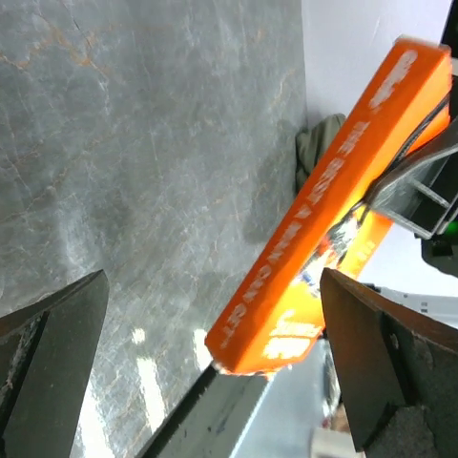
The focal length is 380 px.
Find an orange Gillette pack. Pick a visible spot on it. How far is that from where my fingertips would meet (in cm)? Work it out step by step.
Where the fingertips would meet: at (213, 277), depth ~ 14.9 cm
Orange Gillette pack: at (267, 328), depth ~ 18.6 cm
Forward = object depth - fingertip depth = 18.6 - 14.9 = 3.7 cm
Right of the fingertips ~ 2.7 cm
Down from the fingertips ~ 3.0 cm
Total distance = sqrt(forward**2 + right**2 + down**2) = sqrt(3.7**2 + 2.7**2 + 3.0**2) = 5.5 cm
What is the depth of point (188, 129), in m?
0.361
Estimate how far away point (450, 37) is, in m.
0.252
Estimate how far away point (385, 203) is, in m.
0.200
